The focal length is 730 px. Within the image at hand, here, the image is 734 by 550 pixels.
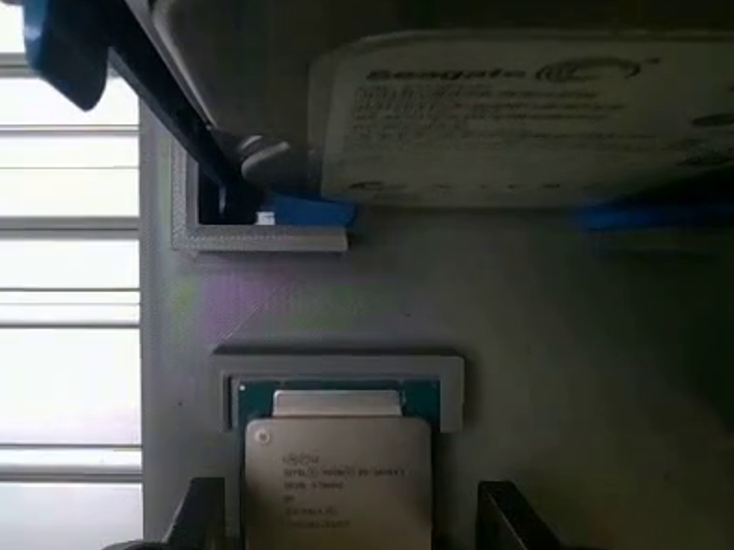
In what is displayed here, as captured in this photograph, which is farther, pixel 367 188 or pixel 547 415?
pixel 547 415

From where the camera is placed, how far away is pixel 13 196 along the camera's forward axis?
17.3cm

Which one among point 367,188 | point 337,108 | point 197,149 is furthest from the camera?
point 367,188

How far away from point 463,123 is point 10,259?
0.447 ft

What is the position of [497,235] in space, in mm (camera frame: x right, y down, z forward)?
(30, -9, 176)

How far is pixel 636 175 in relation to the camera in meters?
0.121

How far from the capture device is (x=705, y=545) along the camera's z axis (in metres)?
0.183

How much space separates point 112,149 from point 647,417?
0.473 feet

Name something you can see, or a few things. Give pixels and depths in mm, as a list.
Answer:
- hard drive [589,117]: 79 mm
- cpu [333,504]: 162 mm

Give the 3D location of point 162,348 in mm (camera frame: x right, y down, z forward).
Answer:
(-49, 18, 171)

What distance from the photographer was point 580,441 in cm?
17.9

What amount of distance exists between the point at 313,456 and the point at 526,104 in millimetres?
108

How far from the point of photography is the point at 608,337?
7.05 inches

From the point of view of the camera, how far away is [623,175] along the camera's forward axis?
0.395 ft

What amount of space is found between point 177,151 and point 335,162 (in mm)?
43

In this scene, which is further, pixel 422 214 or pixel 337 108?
pixel 422 214

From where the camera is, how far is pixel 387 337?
0.571 feet

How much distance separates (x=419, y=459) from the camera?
0.538 ft
